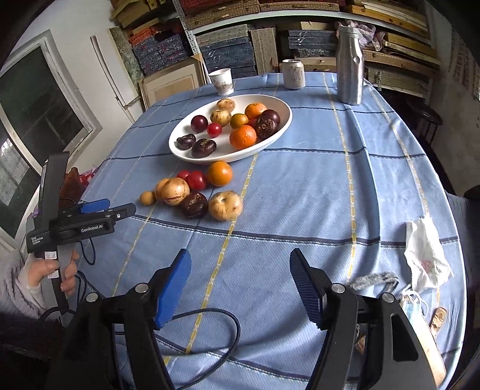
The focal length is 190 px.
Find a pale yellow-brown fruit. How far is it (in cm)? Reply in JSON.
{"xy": [225, 206], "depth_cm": 23.2}
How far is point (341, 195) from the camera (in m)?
0.228
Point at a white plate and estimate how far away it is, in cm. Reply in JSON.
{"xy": [280, 106], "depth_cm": 34.7}
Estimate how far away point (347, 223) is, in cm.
20.3
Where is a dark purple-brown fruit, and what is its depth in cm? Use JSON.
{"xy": [194, 206], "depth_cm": 25.4}
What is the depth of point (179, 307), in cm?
19.2
